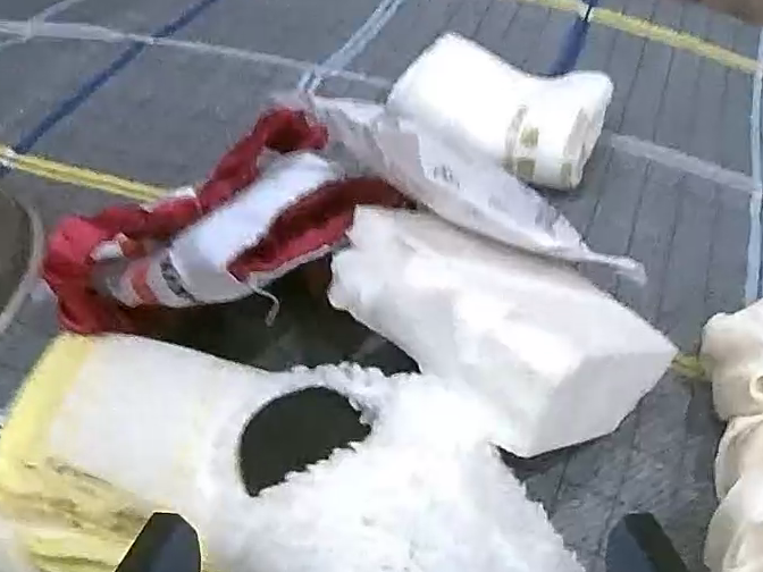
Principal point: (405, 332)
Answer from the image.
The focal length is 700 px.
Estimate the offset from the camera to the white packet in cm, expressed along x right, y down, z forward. (2.1, -0.2, 15.6)
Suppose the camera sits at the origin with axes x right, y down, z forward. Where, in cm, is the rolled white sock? (3.6, -8.5, 25.5)
